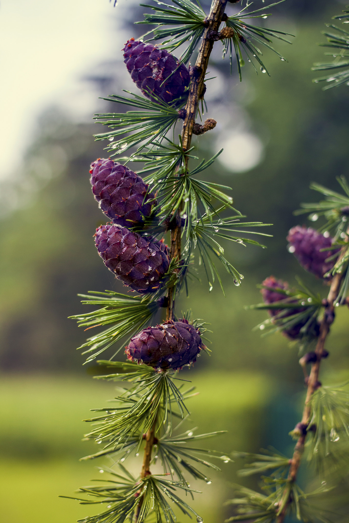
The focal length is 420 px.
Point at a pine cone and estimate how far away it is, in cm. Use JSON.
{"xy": [166, 345], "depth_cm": 16.3}
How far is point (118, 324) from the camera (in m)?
0.197
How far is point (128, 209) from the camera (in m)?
0.173
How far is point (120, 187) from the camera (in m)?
0.171
